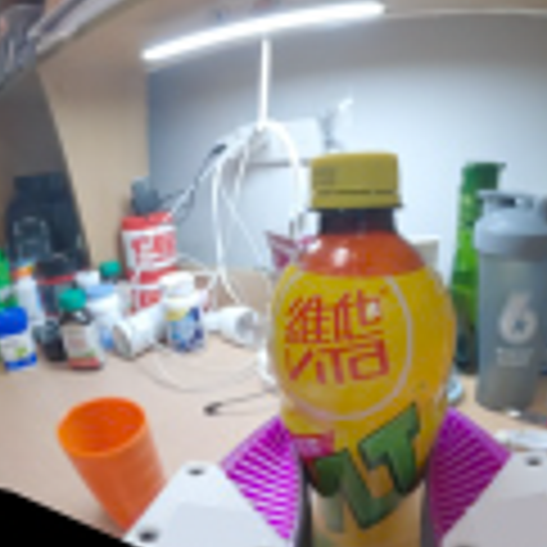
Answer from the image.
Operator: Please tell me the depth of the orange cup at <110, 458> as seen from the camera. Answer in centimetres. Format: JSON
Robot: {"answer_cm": 20.6}
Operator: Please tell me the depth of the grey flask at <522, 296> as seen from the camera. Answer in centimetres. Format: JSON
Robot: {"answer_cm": 29.0}
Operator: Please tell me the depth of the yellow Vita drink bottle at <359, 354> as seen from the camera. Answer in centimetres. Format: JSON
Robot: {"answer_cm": 9.2}
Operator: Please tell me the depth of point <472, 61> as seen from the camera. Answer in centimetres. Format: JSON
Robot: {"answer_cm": 50.6}
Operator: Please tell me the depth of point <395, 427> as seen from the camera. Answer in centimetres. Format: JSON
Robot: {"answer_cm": 9.5}
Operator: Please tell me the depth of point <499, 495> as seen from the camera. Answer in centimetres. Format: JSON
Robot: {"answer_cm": 7.1}
